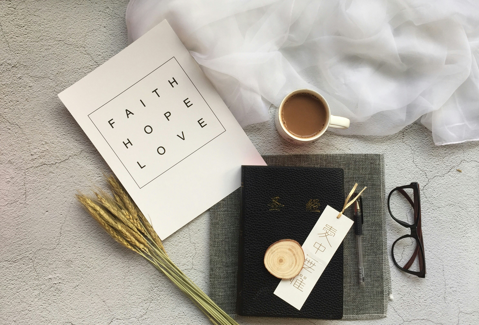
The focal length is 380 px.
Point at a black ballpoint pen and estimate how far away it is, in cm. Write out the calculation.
Pixel: (359, 239)
Opposite edges: (358, 198), (361, 286)
Apparent span = √((361 − 358)² + (286 − 198)²) = 88 px
True span ≈ 14.2 cm
Distance = focal length × true span / apparent span = 380 × 14.2 / 88 = 61.3 cm
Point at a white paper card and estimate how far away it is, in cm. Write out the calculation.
Pixel: (162, 129)
Opposite edges: (114, 56), (211, 204)
Apparent span = √((211 − 114)² + (204 − 56)²) = 177 px
True span ≈ 28.7 cm
Distance = focal length × true span / apparent span = 380 × 28.7 / 177 = 61.6 cm
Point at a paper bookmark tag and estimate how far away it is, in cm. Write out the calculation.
Pixel: (315, 256)
Opposite edges: (288, 303), (338, 212)
Apparent span = √((338 − 288)² + (303 − 212)²) = 104 px
True span ≈ 16.3 cm
Distance = focal length × true span / apparent span = 380 × 16.3 / 104 = 59.6 cm
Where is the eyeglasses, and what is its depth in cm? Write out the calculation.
Pixel: (410, 224)
Opposite edges: (405, 185), (412, 274)
Apparent span = √((412 − 405)² + (274 − 185)²) = 89 px
True span ≈ 14.7 cm
Distance = focal length × true span / apparent span = 380 × 14.7 / 89 = 62.8 cm
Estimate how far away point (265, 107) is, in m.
0.631
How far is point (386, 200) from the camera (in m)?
0.646
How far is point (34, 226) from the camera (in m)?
0.623
